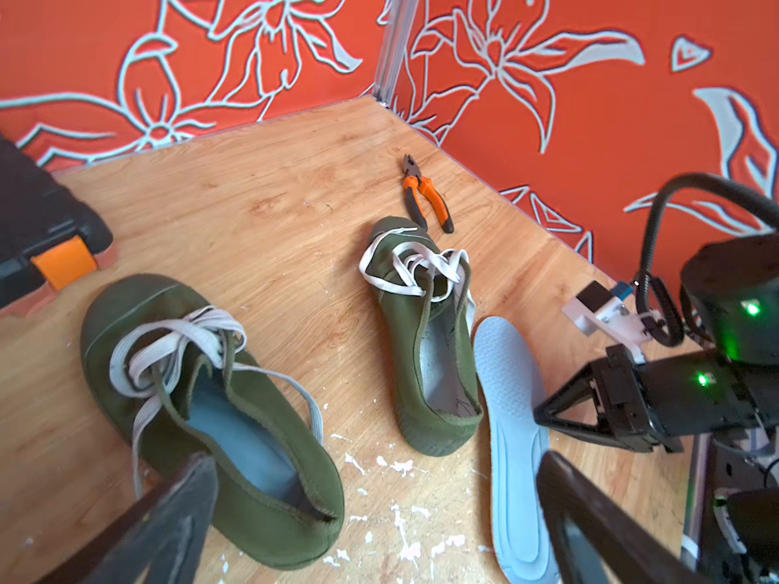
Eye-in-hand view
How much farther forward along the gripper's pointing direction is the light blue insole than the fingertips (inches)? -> 6.5 in.
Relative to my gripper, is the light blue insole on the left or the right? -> Right.
